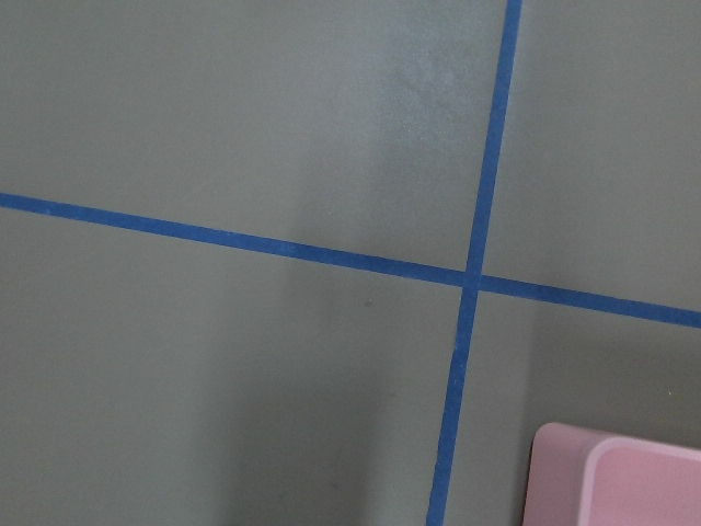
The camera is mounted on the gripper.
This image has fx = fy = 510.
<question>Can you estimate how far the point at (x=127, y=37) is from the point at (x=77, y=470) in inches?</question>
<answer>11.5 inches</answer>
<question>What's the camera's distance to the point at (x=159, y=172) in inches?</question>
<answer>13.5 inches</answer>
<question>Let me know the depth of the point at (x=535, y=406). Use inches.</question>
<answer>12.0 inches</answer>
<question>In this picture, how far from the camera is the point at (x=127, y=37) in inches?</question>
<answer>14.1 inches</answer>
